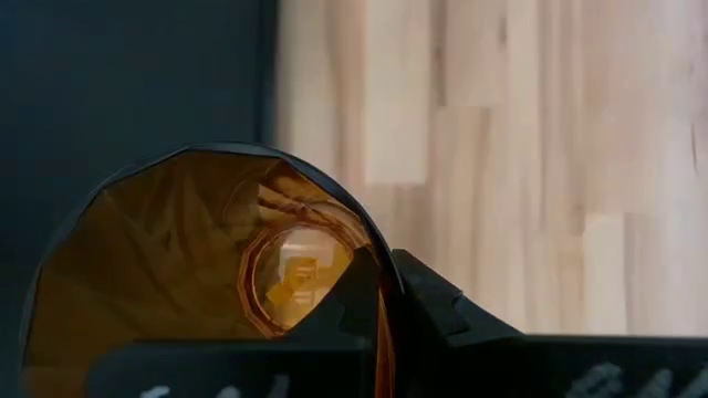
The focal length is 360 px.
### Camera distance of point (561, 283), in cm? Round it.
Somewhere near 23 centimetres.

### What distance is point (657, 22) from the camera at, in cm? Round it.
It's 22 centimetres away.

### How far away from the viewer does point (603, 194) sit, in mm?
About 228 millimetres.

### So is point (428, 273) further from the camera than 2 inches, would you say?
yes

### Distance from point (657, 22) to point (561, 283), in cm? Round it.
Close to 17 centimetres.

